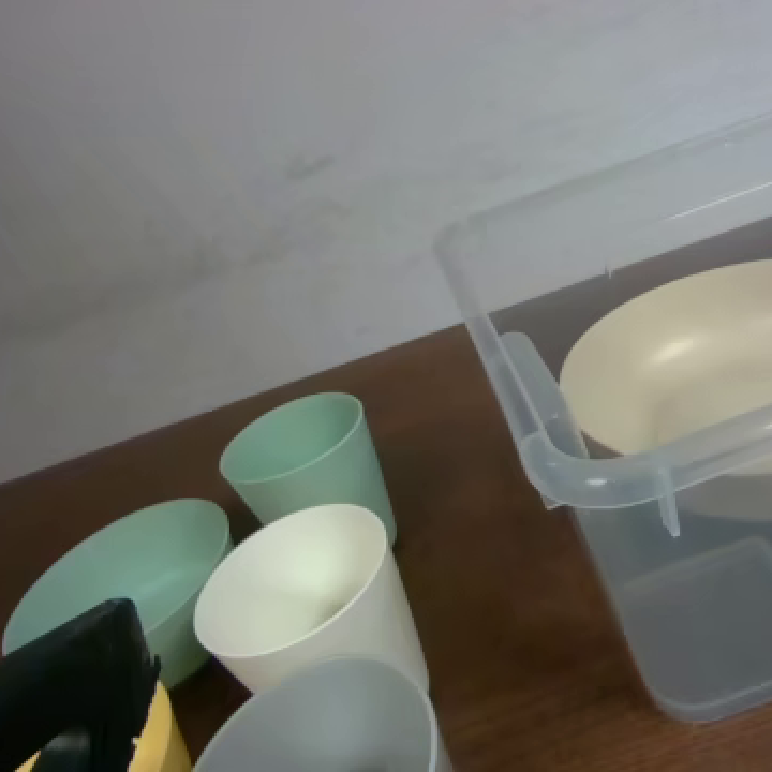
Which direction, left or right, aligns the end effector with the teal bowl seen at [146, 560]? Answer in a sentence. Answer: Relative to the gripper, the teal bowl seen at [146, 560] is on the left.
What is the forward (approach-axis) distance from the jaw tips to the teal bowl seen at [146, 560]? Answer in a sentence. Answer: Looking down the gripper's axis, the fingertips are behind the teal bowl seen at [146, 560] by 25.5 cm.
